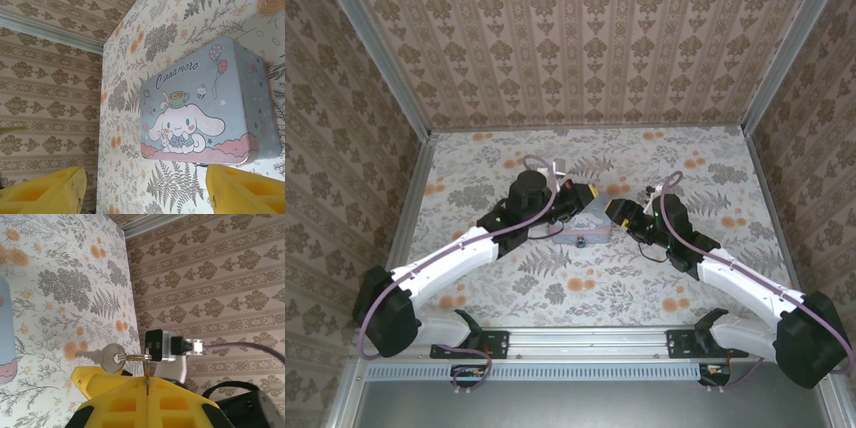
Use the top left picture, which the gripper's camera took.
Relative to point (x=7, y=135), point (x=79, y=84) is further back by 17.0 cm.
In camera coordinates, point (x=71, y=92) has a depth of 75.4 cm.
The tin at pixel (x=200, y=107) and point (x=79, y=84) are 69.0 cm apart.
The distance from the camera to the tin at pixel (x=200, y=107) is 19.3 cm.
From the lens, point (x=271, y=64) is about 20.4 cm away.
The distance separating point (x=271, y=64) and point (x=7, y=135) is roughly 76.5 cm.
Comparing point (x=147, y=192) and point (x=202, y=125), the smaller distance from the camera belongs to point (x=202, y=125).
